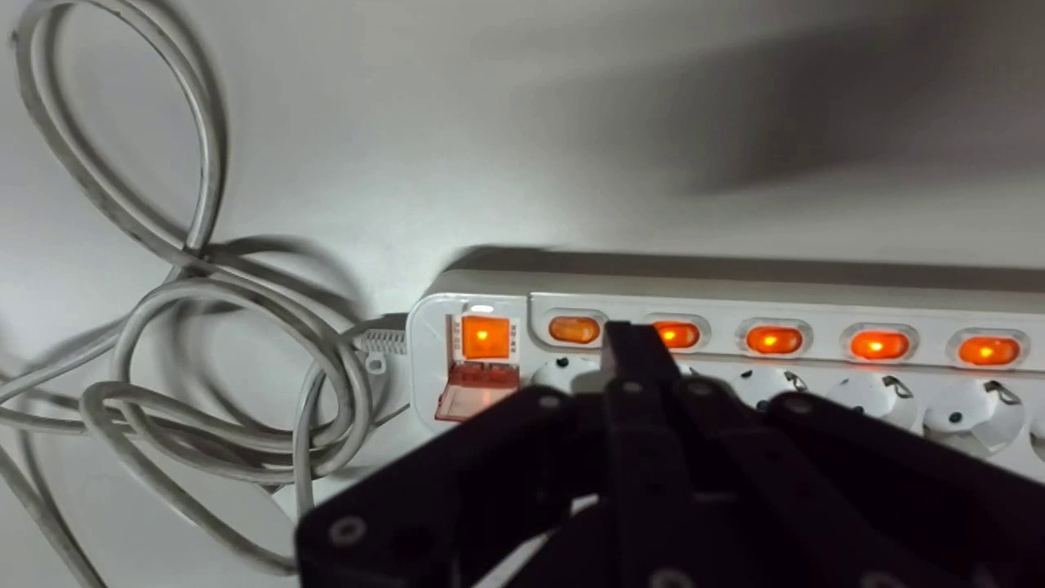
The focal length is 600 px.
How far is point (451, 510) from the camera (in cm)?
9.3
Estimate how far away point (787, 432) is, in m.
0.12
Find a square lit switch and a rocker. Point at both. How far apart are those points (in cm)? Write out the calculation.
Square lit switch: at (486, 336), depth ≈ 26.8 cm
Rocker: at (575, 328), depth ≈ 26.1 cm
Difference across the image ≈ 3.9 cm
Depth difference = 26.8 − 26.1 = 0.7 cm
Distance = √(difference across the image² + depth difference²) = √(3.9² + 0.7²) = 4.0 cm
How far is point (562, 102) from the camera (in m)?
0.27
